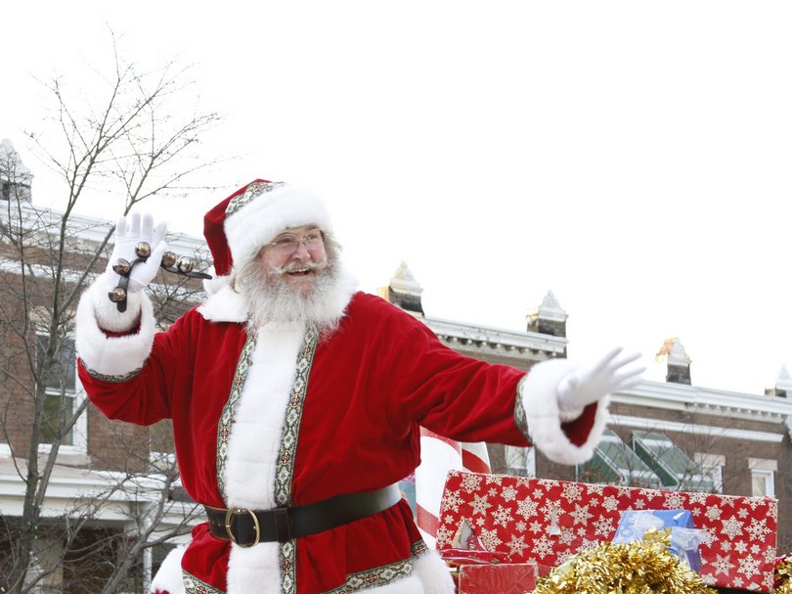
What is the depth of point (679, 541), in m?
4.07
